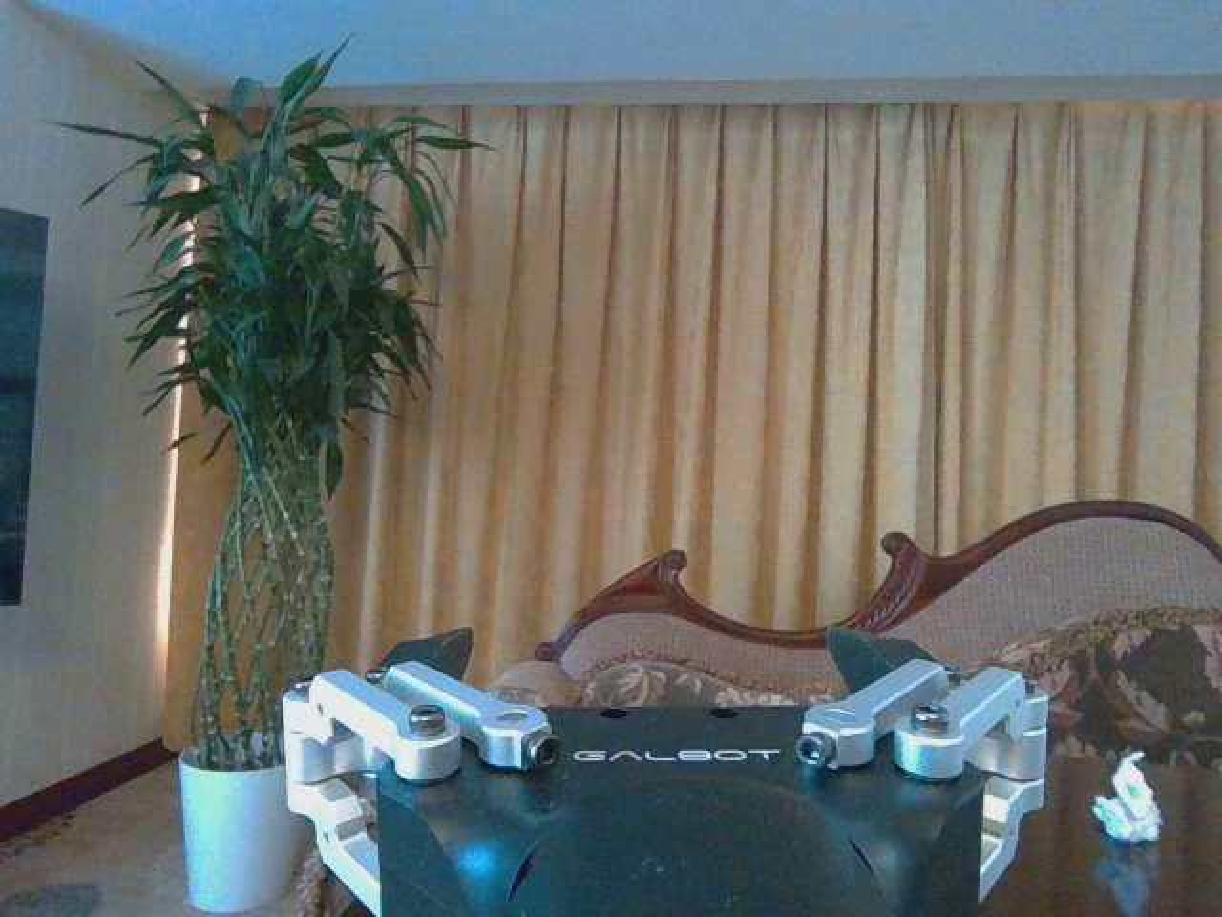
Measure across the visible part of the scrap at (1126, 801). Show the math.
Real size ~ 4.5 cm
Endpoints: (1093, 812), (1155, 793)
Size in pixels = sqrt((1155 - 1093)**2 + (812 - 793)**2) = 65 px
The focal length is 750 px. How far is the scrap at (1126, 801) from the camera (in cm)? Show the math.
Depth = focal length * real size / size in pixels = 750 * 4.5 / 65 = 51.9 cm
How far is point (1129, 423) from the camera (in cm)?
232.5
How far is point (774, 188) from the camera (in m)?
2.455
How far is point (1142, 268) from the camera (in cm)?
234.6
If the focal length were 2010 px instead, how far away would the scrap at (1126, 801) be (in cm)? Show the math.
Depth = focal length * real size / size in pixels = 2010 * 4.5 / 65 = 139.2 cm
